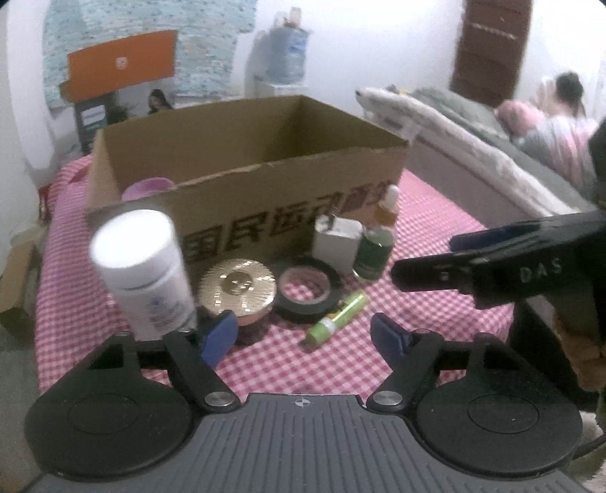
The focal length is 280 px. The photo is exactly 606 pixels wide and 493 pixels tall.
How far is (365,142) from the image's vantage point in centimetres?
33.4

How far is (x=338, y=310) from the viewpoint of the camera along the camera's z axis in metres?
0.229

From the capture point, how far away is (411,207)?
387 millimetres

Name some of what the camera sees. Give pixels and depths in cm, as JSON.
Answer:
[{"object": "gold-lidded jar", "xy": [238, 288], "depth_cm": 19.7}, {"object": "cardboard box", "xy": [265, 212], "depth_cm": 21.6}]

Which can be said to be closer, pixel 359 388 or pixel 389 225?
pixel 359 388

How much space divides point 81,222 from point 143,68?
2.868 feet

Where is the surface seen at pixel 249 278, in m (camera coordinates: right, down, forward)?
(-0.041, 0.020, 0.204)

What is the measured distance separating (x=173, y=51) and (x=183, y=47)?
2.186 feet

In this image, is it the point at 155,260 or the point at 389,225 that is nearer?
the point at 155,260

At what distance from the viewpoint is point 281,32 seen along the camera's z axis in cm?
134.4

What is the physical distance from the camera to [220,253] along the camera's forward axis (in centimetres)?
21.6

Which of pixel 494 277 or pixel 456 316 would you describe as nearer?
pixel 494 277

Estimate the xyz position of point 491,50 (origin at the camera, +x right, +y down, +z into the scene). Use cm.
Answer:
(181.5, -196.9, 181.8)

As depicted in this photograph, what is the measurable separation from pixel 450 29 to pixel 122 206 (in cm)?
326.9

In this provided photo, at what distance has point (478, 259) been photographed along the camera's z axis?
117 mm

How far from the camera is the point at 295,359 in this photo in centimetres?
20.1

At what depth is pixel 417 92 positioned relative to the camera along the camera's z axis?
0.837 m

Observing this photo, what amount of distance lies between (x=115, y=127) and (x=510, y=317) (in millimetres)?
505
